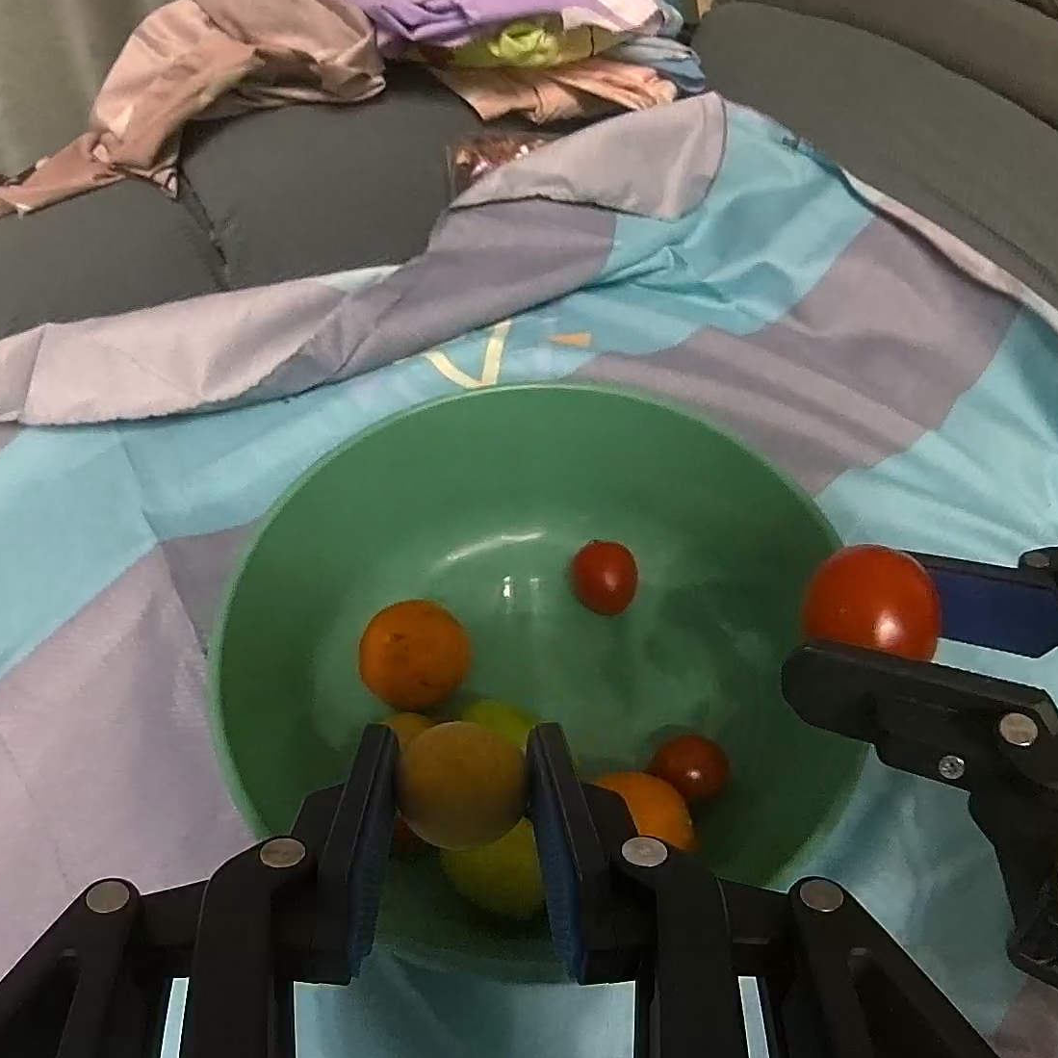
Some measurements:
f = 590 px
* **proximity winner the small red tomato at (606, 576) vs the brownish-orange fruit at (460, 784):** The brownish-orange fruit
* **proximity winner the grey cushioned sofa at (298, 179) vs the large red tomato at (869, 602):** The large red tomato
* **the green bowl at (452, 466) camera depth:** 9.3 in
